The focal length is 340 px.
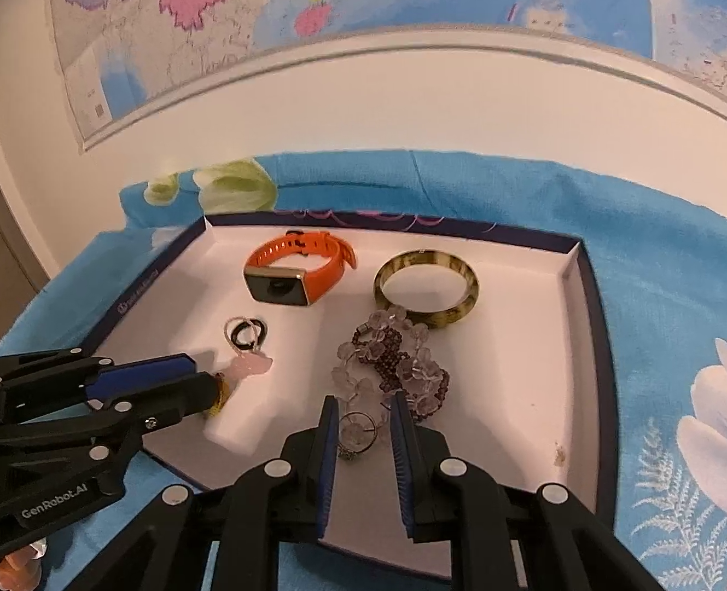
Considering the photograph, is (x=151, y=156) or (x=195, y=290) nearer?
(x=195, y=290)

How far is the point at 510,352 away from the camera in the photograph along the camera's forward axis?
15.7 cm

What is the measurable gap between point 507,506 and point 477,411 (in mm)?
74

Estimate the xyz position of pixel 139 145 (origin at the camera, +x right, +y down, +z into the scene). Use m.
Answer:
(-0.317, -0.223, 0.367)

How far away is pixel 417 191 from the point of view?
0.875 ft

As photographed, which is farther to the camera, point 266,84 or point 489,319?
point 266,84

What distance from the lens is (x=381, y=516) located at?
0.109 m

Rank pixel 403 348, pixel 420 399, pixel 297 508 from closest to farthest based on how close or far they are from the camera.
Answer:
pixel 297 508 < pixel 420 399 < pixel 403 348

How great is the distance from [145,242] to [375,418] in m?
0.340

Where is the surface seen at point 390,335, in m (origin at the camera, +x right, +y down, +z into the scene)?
(0.013, 0.019, 0.163)

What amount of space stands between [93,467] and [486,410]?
0.506 ft

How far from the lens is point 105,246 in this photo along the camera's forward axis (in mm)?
353

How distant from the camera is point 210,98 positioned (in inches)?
11.56

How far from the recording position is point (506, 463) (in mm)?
117

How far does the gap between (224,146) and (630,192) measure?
0.404 meters

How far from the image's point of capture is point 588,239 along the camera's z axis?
0.748 ft

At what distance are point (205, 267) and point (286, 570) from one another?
0.753 feet

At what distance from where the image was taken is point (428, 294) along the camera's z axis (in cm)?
19.5

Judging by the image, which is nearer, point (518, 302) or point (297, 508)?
point (297, 508)

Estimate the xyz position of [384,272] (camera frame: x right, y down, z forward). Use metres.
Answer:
(0.013, -0.014, 0.206)

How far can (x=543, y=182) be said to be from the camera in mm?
229

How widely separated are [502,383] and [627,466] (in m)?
0.077

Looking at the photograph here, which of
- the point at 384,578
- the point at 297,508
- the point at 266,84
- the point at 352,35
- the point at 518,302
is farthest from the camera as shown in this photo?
the point at 266,84
